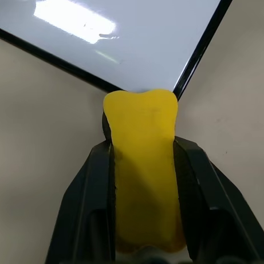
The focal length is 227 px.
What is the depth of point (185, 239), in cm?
7.6
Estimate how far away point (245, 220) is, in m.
0.060
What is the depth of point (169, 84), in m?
0.106
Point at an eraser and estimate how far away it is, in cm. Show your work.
Pixel: (143, 160)
Edges: (139, 92), (148, 245)
Size in pixels = √((148 − 139)² + (245 − 92)²) = 153 px
Actual size ≈ 6.0 cm
Depth = focal length × actual size / size in pixels = 227 × 6.0 / 153 = 8.9 cm
